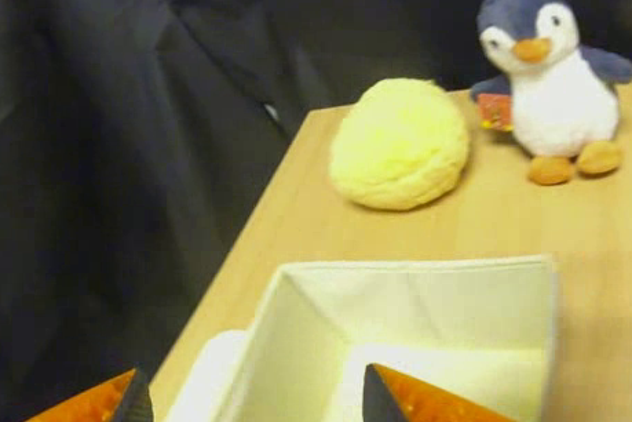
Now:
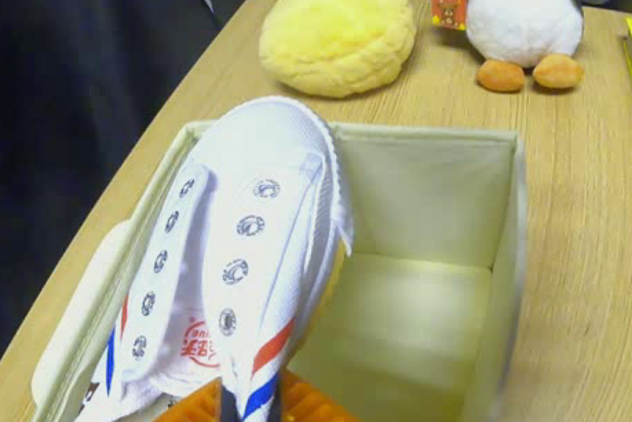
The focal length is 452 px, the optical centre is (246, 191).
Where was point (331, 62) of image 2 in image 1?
[396, 182]
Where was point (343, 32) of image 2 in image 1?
[404, 154]
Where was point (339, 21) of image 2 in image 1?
[400, 144]
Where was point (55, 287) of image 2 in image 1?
[161, 393]
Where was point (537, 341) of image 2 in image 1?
[594, 410]
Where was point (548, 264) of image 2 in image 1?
[602, 341]
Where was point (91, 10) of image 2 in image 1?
[164, 126]
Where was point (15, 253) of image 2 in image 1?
[109, 355]
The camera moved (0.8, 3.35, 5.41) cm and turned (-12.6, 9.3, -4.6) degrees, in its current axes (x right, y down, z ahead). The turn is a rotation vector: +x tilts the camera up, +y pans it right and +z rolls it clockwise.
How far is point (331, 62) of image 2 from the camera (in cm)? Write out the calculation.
In image 1: (396, 182)
Lens distortion: too large to triangulate
Depth by eye ≈ 39.9 cm
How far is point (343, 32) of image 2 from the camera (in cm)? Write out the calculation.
In image 1: (404, 154)
Lens distortion: too large to triangulate
Depth by eye ≈ 37.8 cm
